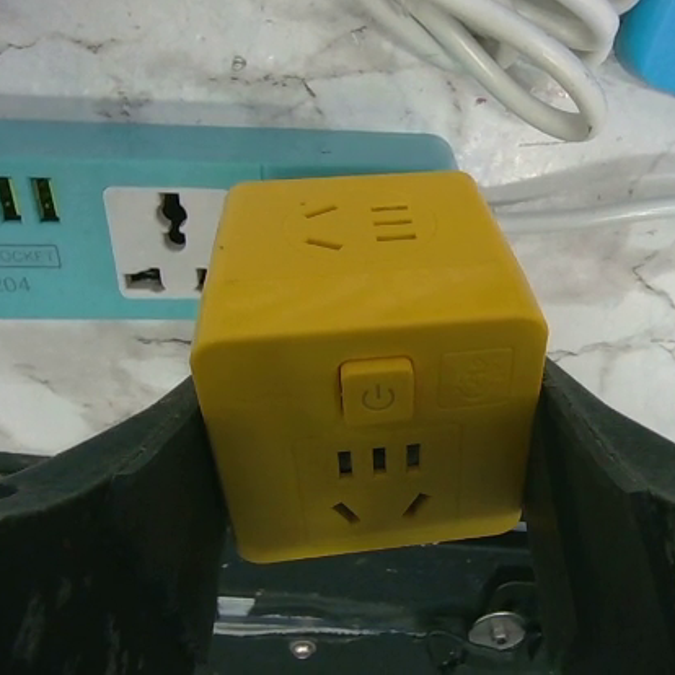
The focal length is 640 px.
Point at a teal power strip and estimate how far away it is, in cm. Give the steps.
Location: (26, 219)
Edge pixels: (167, 319), (173, 126)
Size in pixels = √((173 - 167)² + (319 - 126)²) = 193 px
Real size ≈ 5.5 cm
Depth = focal length × real size / size in pixels = 640 × 5.5 / 193 = 18.2 cm
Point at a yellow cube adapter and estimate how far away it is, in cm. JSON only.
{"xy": [370, 349], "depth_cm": 10.5}
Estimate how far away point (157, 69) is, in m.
0.18
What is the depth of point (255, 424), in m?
0.11
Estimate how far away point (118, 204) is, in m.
0.17
